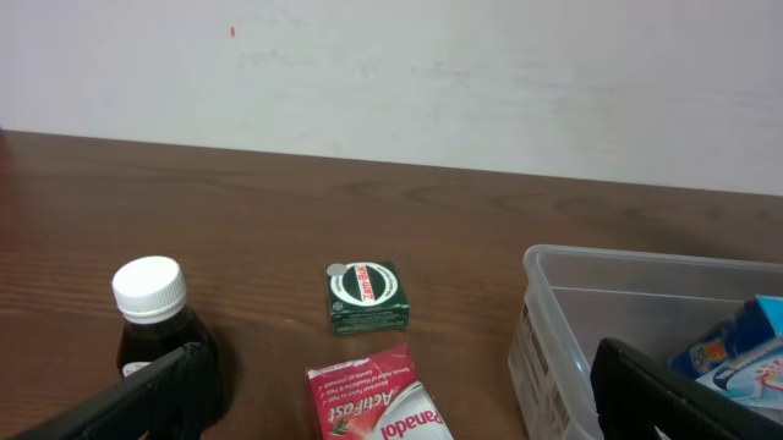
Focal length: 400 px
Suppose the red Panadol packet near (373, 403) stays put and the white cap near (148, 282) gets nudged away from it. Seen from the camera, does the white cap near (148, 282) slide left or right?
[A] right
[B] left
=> [B]
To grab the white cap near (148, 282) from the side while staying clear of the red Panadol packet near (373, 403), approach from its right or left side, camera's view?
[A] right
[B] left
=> [B]
